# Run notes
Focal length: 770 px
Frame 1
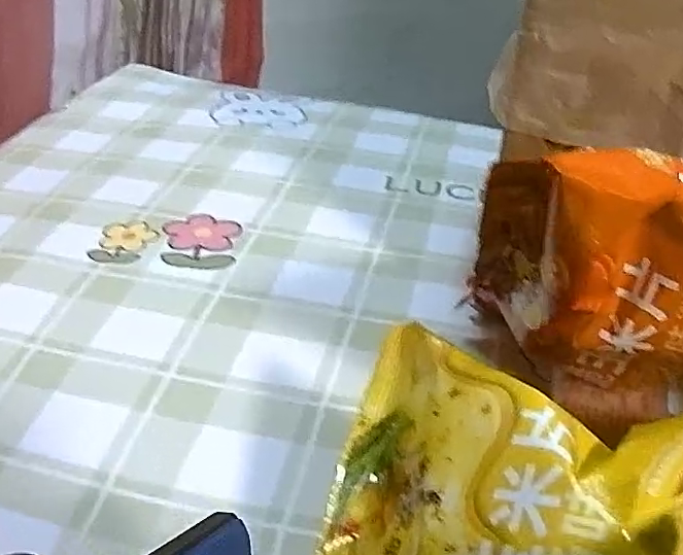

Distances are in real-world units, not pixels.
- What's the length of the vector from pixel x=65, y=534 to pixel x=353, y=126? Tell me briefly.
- Approximately 0.380 m.
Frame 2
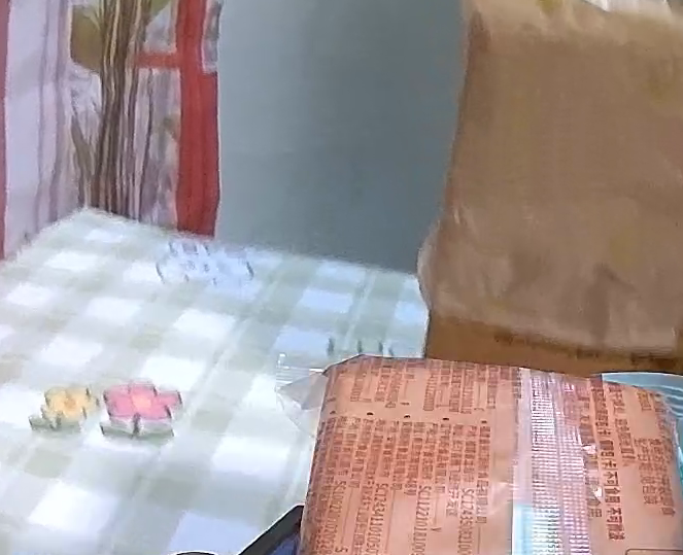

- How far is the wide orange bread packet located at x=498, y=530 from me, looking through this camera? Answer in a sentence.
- It's roughly 0.117 m from the lens.
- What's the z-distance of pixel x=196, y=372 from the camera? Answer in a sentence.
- It's 0.429 m away.
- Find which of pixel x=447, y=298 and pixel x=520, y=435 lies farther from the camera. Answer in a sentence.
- Pixel x=447, y=298 is more distant.
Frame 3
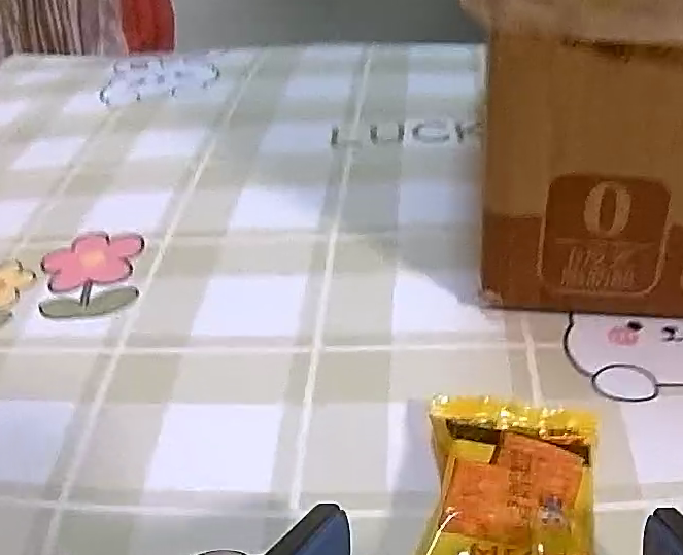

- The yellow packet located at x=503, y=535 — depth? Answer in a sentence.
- It's 0.158 m away.
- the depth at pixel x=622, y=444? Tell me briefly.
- Somewhere near 0.193 m.
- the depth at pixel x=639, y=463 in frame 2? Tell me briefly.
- Somewhere near 0.127 m.
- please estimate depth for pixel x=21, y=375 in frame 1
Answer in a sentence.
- Pixel x=21, y=375 in frame 1 sits about 0.301 m away.
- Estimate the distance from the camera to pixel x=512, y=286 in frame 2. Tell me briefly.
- Approximately 0.290 m.
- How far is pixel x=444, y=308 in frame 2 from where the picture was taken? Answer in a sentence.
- Its depth is about 0.303 m.
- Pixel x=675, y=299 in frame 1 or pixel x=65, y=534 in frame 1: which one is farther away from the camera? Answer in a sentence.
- The more distant is pixel x=65, y=534 in frame 1.
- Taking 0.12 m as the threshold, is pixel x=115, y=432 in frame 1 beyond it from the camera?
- Yes.
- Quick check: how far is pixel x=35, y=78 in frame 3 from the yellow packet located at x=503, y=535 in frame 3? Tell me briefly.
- About 0.437 m apart.
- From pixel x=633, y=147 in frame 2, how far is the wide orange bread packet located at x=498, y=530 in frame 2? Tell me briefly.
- ~0.182 m
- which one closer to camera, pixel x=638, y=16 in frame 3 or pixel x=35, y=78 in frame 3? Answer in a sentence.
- Pixel x=638, y=16 in frame 3 is nearer.
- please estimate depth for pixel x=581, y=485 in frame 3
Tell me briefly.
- Roughly 0.170 m.
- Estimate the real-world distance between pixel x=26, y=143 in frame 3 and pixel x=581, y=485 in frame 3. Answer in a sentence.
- It comes to 0.333 m.
